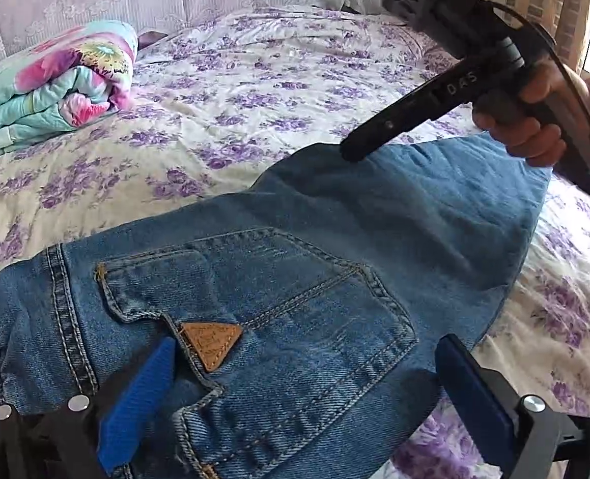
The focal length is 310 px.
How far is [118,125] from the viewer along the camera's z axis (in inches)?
11.95

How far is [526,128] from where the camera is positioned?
6.72 inches

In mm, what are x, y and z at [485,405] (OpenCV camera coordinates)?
(51, 44, 64)

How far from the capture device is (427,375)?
4.41 inches

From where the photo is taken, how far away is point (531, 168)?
12.53 inches

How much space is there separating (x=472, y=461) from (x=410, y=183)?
193 millimetres

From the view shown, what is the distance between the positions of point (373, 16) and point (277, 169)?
862mm

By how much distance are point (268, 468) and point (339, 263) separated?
0.349 feet

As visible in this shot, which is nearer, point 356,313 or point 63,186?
point 356,313

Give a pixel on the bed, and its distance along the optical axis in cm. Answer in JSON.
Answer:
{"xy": [258, 85], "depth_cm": 46.5}

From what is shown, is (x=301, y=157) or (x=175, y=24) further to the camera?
(x=175, y=24)

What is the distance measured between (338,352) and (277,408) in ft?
0.113

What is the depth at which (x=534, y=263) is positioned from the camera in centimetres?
20.1

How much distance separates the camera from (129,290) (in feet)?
0.372

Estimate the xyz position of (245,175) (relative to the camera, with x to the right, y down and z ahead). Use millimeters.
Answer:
(-41, -53, 254)

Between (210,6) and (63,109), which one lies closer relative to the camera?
(63,109)

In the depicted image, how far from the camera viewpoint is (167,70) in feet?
1.758

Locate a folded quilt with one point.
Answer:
(24, 95)

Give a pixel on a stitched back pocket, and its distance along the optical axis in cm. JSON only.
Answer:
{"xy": [269, 283], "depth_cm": 13.7}

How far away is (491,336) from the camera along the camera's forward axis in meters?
0.153
